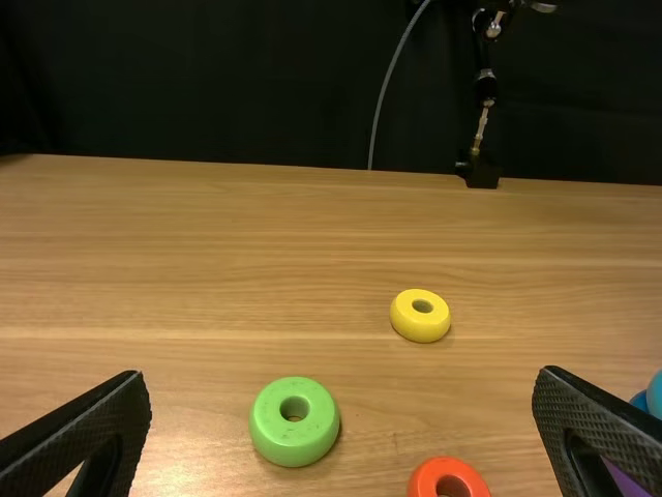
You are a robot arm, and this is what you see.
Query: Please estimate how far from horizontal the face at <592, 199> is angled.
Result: about 0 degrees
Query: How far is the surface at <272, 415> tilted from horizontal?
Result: about 2 degrees
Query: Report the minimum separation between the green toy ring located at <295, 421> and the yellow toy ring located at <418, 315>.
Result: about 90 millimeters
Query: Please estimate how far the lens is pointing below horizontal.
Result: about 32 degrees
